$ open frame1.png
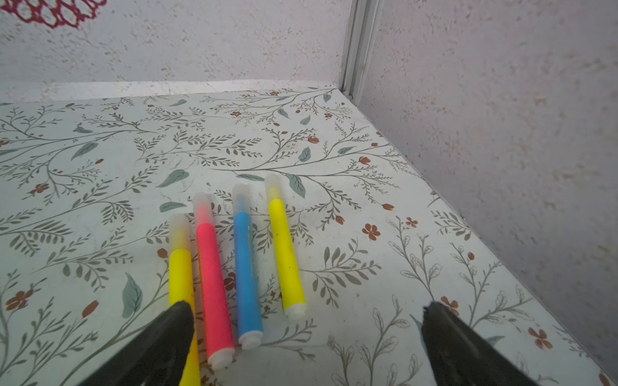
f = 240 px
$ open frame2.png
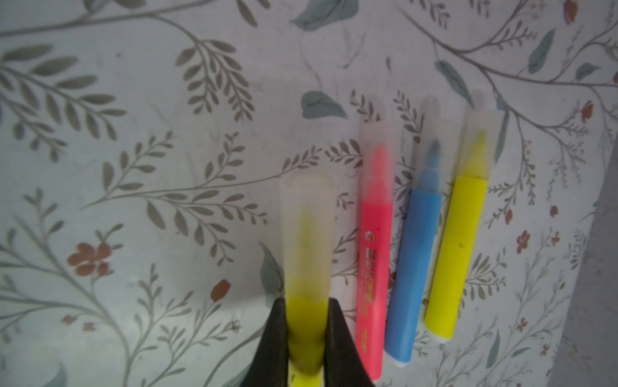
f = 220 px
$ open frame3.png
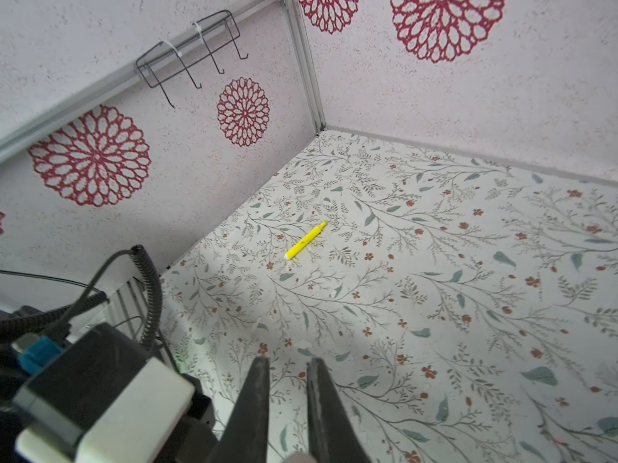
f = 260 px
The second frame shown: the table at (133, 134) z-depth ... 7.7 centimeters.
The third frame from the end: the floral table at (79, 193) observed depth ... 23.0 centimeters.
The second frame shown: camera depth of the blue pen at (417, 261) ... 11.7 centimeters.
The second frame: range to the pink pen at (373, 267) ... 10.9 centimeters.
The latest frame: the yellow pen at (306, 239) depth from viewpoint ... 56.1 centimeters.
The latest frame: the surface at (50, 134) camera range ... 44.9 centimeters.
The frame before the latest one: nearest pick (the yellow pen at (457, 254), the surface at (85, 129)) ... The surface at (85, 129).
